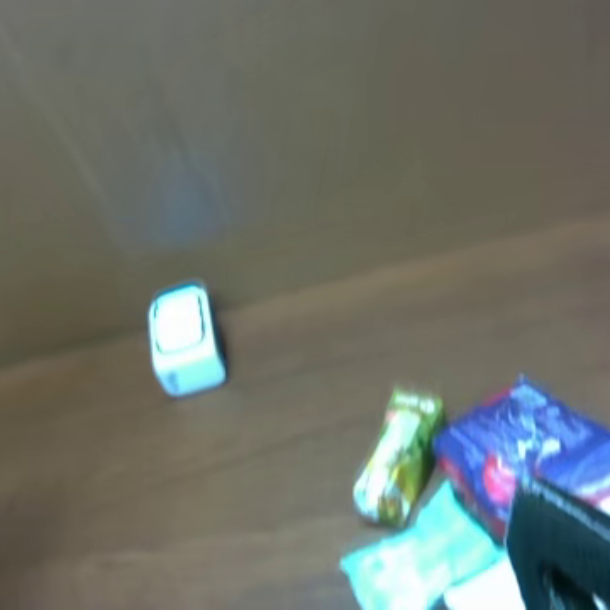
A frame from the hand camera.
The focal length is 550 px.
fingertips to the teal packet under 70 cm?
Yes.
